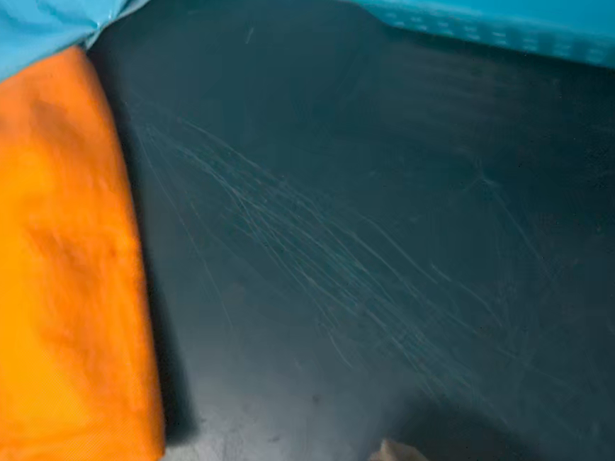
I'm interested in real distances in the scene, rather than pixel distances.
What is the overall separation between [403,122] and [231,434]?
16.8 cm

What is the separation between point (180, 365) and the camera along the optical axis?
25.8 centimetres

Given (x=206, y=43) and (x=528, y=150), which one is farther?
(x=206, y=43)

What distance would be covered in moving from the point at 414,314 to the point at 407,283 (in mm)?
13

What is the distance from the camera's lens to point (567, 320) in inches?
8.69

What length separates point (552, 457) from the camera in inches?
8.46

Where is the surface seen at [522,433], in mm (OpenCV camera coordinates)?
(80, 75, 218)

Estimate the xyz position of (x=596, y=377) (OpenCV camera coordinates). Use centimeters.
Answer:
(10.3, 5.2, 21.6)

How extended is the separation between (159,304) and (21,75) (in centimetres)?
17.1

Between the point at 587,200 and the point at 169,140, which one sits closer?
the point at 587,200

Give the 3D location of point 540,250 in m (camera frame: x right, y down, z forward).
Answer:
(0.088, 0.008, 0.226)

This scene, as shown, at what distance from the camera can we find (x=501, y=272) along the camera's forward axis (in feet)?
0.748

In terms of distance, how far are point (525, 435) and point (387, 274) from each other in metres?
0.077

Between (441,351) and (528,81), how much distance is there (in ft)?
0.369

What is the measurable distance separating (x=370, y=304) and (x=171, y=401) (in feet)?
0.389

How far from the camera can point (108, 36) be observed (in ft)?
1.005

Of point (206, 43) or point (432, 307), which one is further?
point (206, 43)

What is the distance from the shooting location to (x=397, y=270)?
0.781 ft

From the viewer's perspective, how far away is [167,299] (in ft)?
0.873

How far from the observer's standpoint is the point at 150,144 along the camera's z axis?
11.20 inches

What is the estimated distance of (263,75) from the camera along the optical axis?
270 millimetres
